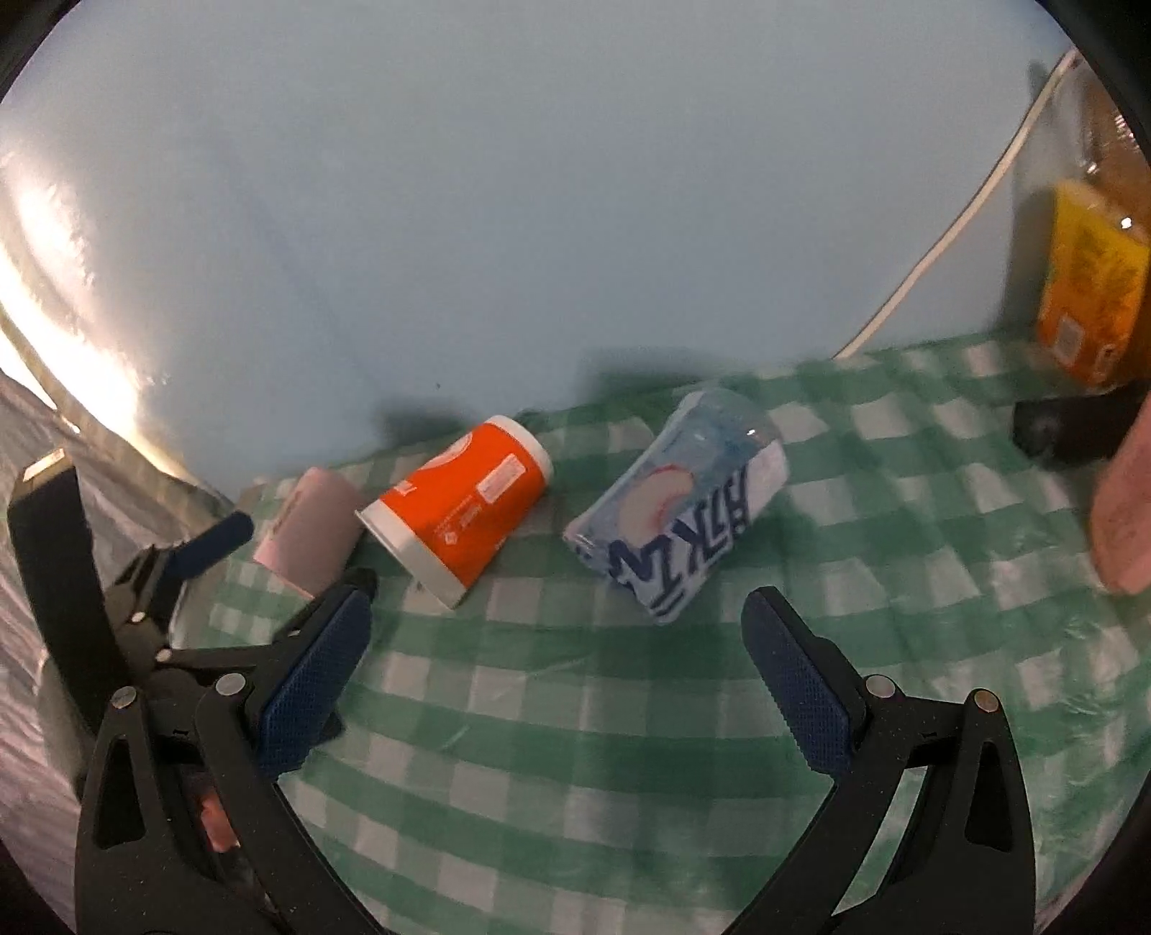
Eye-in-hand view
For the green-and-white checked cloth located at (x=545, y=761) and the orange paper cup located at (x=453, y=511), which is farther from the camera?
The orange paper cup, by depth.

how wide would u say the orange paper cup located at (x=453, y=511) is
Somewhere near 6.6 centimeters.

